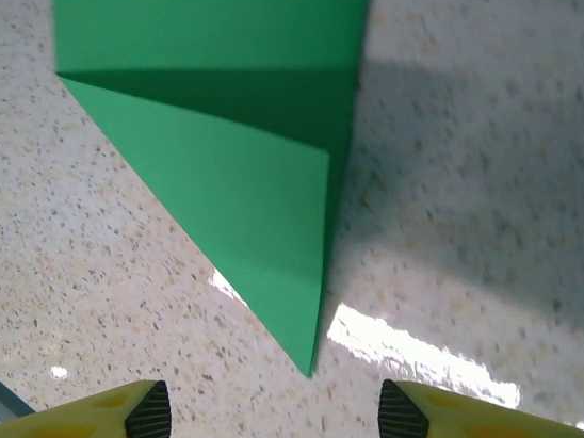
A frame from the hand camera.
The green paper at (221, 87) lies roughly 9.2 cm from the fingertips.
